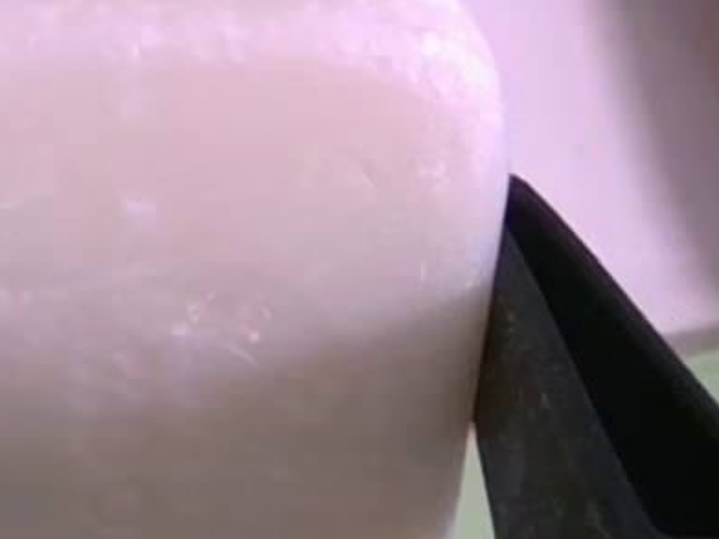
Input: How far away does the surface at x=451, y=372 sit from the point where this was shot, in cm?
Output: It's 14.5 cm away.
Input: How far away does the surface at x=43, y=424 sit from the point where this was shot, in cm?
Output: It's 13.1 cm away.
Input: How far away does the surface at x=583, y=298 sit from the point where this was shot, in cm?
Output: It's 14.2 cm away.
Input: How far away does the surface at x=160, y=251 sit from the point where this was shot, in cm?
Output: It's 12.8 cm away.
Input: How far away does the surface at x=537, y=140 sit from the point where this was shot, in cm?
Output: It's 40.0 cm away.
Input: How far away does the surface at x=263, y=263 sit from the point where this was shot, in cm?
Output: It's 13.2 cm away.
